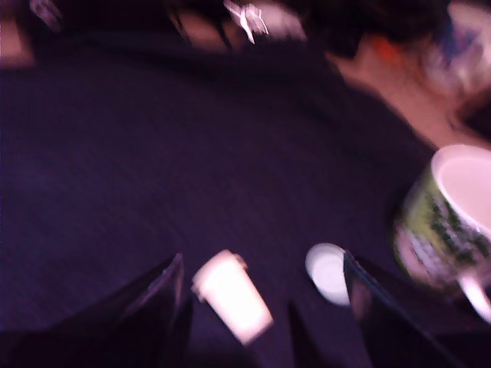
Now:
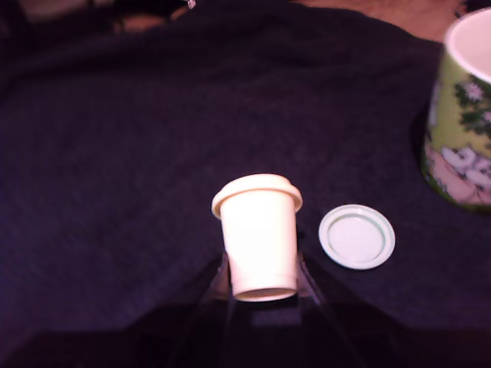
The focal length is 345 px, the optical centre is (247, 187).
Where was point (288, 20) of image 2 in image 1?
[324, 84]
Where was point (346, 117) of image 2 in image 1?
[346, 177]
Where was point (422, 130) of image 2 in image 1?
[396, 207]
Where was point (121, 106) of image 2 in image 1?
[175, 107]
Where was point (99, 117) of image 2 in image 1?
[156, 110]
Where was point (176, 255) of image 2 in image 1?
[200, 242]
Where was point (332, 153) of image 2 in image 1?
[329, 202]
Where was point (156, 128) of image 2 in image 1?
[200, 135]
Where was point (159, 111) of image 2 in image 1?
[206, 122]
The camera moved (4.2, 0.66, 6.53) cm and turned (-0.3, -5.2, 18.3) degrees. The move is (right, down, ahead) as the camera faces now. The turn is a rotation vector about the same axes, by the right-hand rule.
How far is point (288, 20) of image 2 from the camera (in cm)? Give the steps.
Same point in image 1: (324, 84)
Lens distortion: small
Corrected for the turn = (324, 84) rotated by (0.3, 5.2, -18.3) degrees = (319, 56)
Shift in y = 56 - 20 = 36 px
Pixels from centre = 56 - 187 = -131 px
Depth = (focal length * move down - pixels from centre * move ahead) / shift = (345 * 0.66 - (-131) * 6.53) / 36 = (227.7 - (-855.43)) / 36 = 1083.13 / 36 = 30.1 cm
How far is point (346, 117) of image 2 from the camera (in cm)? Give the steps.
Same point in image 1: (346, 177)
Lens distortion: small
Corrected for the turn = (346, 177) rotated by (0.3, 5.2, -18.3) degrees = (372, 138)
Shift in x = 372 - 346 = 26 px
Pixels from centre = 372 - 247 = 125 px
Depth = (focal length * move right - pixels from centre * move ahead) / shift = (345 * 4.2 - 125 * 6.53) / 26 = (1449 - 816.25) / 26 = 632.75 / 26 = 24.3 cm
